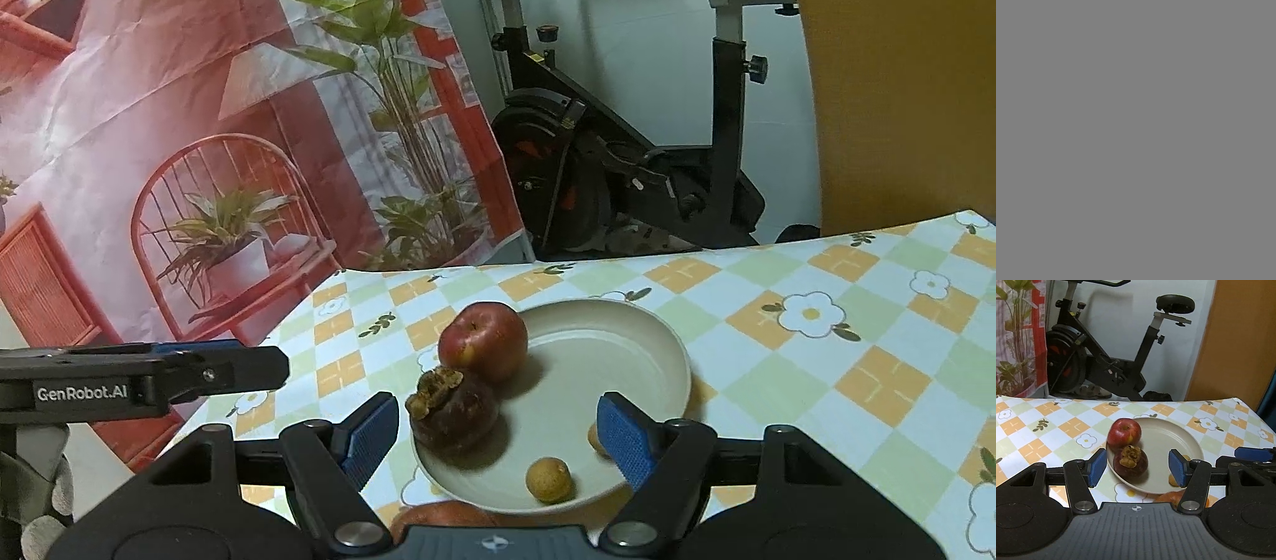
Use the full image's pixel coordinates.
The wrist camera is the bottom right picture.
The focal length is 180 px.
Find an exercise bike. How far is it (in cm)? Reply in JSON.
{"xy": [1102, 359], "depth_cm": 99.4}
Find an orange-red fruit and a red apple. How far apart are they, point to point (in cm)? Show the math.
Orange-red fruit: at (1170, 497), depth ≈ 21.1 cm
Red apple: at (1124, 432), depth ≈ 29.4 cm
Offset in the image plane ≈ 9.9 cm
Depth offset = 29.4 - 21.1 = 8.3 cm
Total distance = √(offset in the image plane² + depth offset²) = √(9.9² + 8.3²) = 12.9 cm
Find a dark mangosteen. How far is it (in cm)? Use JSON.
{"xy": [1130, 461], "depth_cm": 24.8}
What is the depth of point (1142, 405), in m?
0.469
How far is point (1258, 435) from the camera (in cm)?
42.2
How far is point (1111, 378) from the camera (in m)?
1.058
